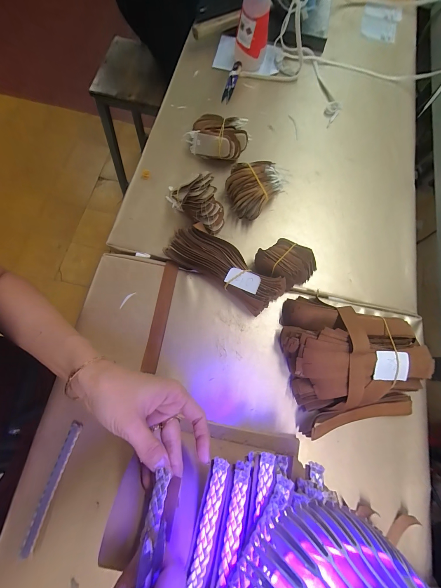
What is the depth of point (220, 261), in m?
0.331
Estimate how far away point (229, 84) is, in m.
0.471
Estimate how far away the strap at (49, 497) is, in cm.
28.7
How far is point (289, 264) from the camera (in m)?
0.332
